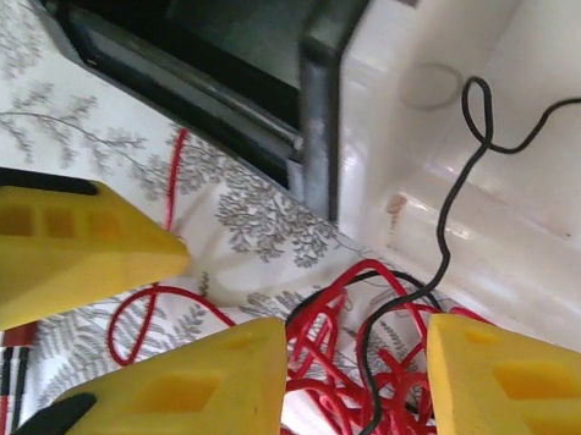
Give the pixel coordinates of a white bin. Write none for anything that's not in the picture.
(570, 113)

